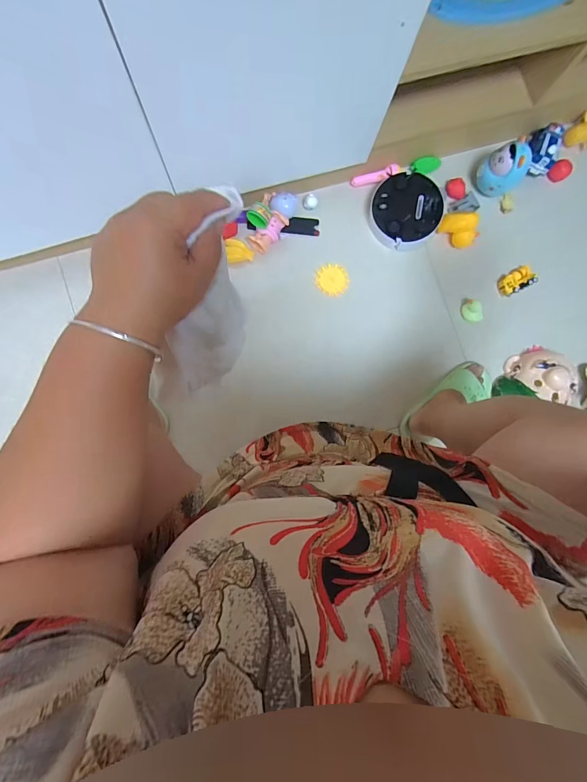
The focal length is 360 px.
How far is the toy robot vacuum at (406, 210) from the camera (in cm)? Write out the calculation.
Edge pixels: (406, 171), (406, 249)
Physical size ≈ 17.9 cm
Size in pixels = 249 - 171 = 78 px
Depth = focal length * physical size / size in pixels = 360 * 17.9 / 78 = 82.6 cm
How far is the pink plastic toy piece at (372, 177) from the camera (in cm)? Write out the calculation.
Edge pixels: (350, 185), (401, 168)
Physical size ≈ 12.6 cm
Size in pixels = sqrt((401 - 350)^2 + (185 - 168)^2) = 54 px
Depth = focal length * physical size / size in pixels = 360 * 12.6 / 54 = 84.0 cm
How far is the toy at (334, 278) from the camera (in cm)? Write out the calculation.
Edge pixels: (314, 280), (349, 280)
Physical size ≈ 8.2 cm
Size in pixels = 349 - 314 = 35 px
Depth = focal length * physical size / size in pixels = 360 * 8.2 / 35 = 84.3 cm
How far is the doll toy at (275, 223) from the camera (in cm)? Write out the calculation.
Edge pixels: (284, 193), (260, 254)
Physical size ≈ 14.6 cm
Size in pixels = sqrt((284 - 260)^2 + (254 - 193)^2) = 66 px
Depth = focal length * physical size / size in pixels = 360 * 14.6 / 66 = 79.6 cm
